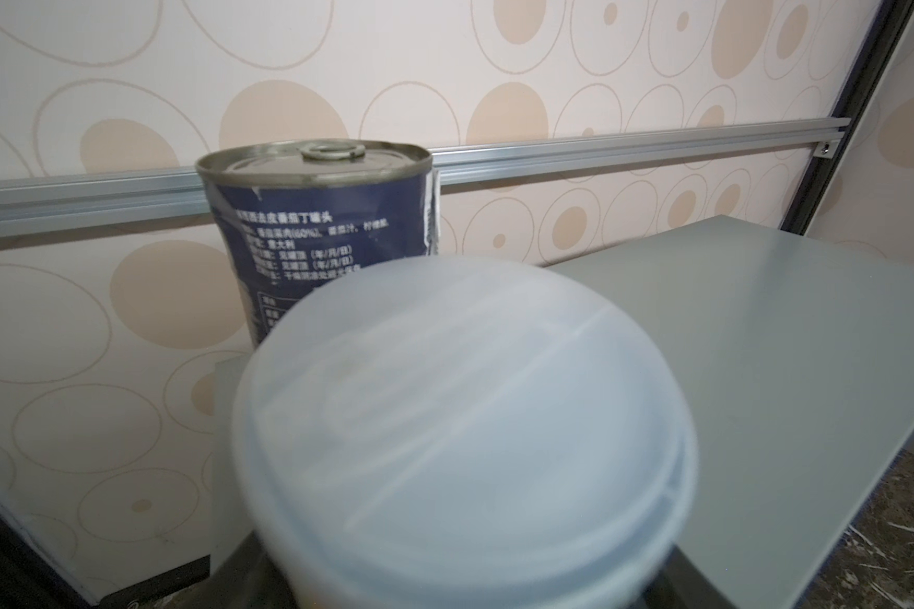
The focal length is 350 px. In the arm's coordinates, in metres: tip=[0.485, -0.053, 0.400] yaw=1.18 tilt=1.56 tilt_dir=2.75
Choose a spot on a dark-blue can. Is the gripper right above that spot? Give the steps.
Dark-blue can: at (325, 207)
Going straight down, the gripper lands at: (453, 577)
Error right in the image ≈ -0.032 m
Error up in the image ≈ 0.033 m
Image right, in the arm's axes = (cos(yaw), sin(yaw)) = (cos(1.18), sin(1.18)) = (0.381, 0.925)
Image up, in the arm's axes = (-sin(yaw), cos(yaw)) = (-0.925, 0.381)
Move = error right × image right + error up × image up = -0.032 × (0.381, 0.925) + 0.033 × (-0.925, 0.381) = (-0.043, -0.017) m
Goal = tip + move = (0.485, -0.053) + (-0.043, -0.017) = (0.442, -0.070) m
Length of the move = √((-0.043)² + (-0.017)²) = 0.046 m
Lined up (within 0.02 m)? 0.046 ≥ 0.02, so no
